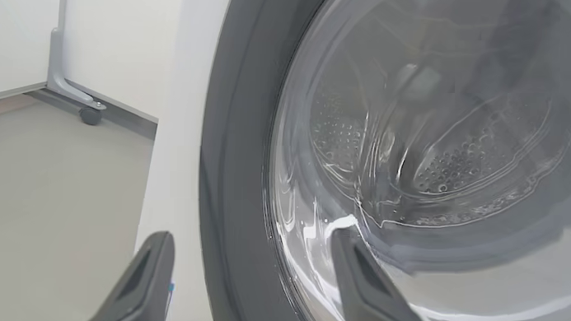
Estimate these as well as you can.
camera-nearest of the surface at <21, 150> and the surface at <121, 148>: The surface at <21, 150>.
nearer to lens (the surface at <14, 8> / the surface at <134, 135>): The surface at <14, 8>.
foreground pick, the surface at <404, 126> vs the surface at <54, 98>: The surface at <404, 126>.
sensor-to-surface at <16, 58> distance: 904 mm.
